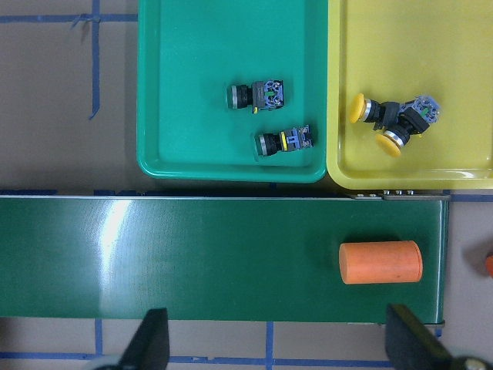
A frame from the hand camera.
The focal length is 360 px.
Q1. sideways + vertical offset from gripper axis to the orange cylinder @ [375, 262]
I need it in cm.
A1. 13.1 cm right; 5.6 cm down

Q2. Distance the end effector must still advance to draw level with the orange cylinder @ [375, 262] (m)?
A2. approximately 0.239 m

